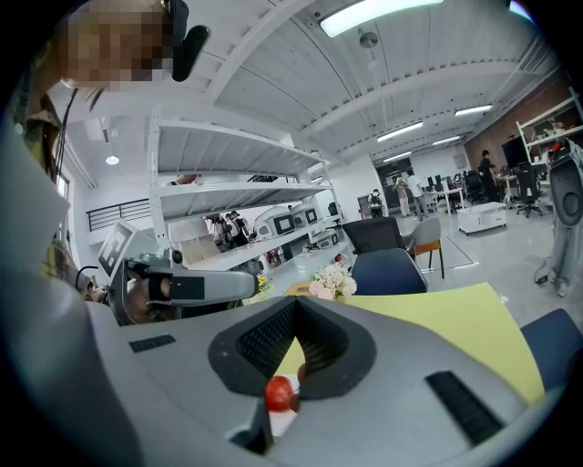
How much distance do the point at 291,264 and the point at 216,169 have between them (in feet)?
4.435

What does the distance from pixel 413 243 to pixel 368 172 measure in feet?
13.967

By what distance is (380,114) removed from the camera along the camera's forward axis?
229.8 centimetres

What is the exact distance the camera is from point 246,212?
399.9cm

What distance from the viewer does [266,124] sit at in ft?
6.053

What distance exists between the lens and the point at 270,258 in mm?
2365

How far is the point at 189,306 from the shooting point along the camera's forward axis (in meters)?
0.095

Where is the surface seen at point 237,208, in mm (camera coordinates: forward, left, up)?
(1393, 618, 213)

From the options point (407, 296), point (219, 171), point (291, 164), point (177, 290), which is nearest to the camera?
point (177, 290)

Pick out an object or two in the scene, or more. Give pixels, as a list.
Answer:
- round red apple [278,394]

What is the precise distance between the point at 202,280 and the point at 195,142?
111.6cm

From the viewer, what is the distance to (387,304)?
391 millimetres

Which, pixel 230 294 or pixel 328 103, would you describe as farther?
pixel 328 103

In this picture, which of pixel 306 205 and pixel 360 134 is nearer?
pixel 306 205

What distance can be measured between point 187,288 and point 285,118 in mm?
2854

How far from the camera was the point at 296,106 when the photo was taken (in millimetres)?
1841

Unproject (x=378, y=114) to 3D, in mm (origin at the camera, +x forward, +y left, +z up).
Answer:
(2292, -1881, 2579)

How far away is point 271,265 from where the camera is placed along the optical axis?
2.372 meters
